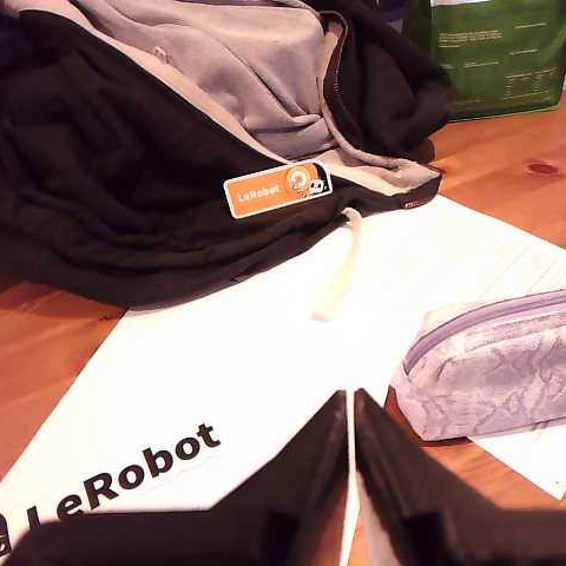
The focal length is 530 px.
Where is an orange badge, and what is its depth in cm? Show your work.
Position in the image: (278, 190)
Edges: (226, 201), (329, 174)
Span in pixels = √((329 − 226)² + (201 − 174)²) = 106 px
True span ≈ 10.1 cm
Depth = focal length × true span / span in pixels = 530 × 10.1 / 106 = 50.5 cm
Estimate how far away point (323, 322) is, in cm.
39.4
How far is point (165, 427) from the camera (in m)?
0.334
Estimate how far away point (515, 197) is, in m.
0.510
